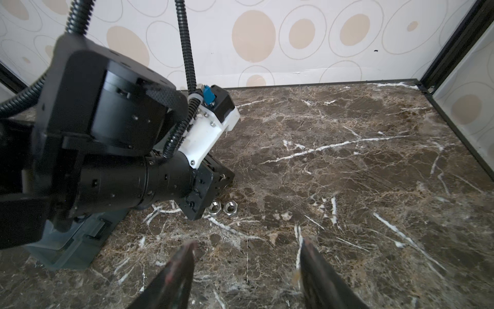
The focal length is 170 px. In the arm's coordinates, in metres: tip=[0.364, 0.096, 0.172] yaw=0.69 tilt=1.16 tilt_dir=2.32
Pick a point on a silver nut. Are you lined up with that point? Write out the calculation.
Silver nut: pixel (230, 206)
Going straight down, the gripper lands at: (262, 282)
Error right in the image ≈ -0.045 m
Error up in the image ≈ 0.094 m
Image right, in the arm's axes = (cos(yaw), sin(yaw)) = (cos(0.69), sin(0.69)) = (0.771, 0.637)
Image up, in the arm's axes = (-sin(yaw), cos(yaw)) = (-0.637, 0.771)
Move = error right * image right + error up * image up = -0.045 * (0.771, 0.637) + 0.094 * (-0.637, 0.771) = (-0.095, 0.044) m
Target = tip + move = (0.364, 0.096) + (-0.095, 0.044) = (0.269, 0.140) m
Length of the move = sqrt((-0.095)^2 + 0.044^2) = 0.105 m
Lined up (within 0.02 m)? 0.105 >= 0.02, so no
